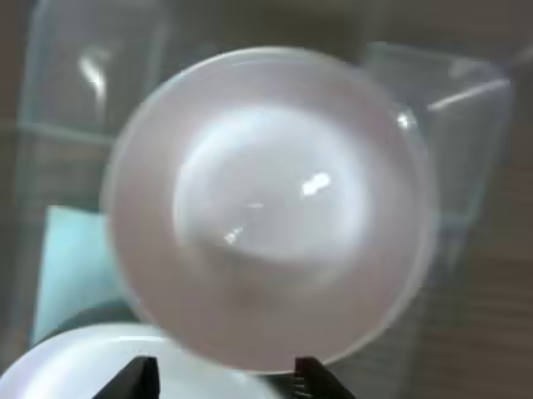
Operator: Estimate the white plate seen at (269, 194)'s real width, not how big it looks in the image. (Unit: cm) Number only.
Robot: 17.0
Operator: What's the depth to the white plate seen at (269, 194)? (Unit: cm) Number only.
Robot: 21.8
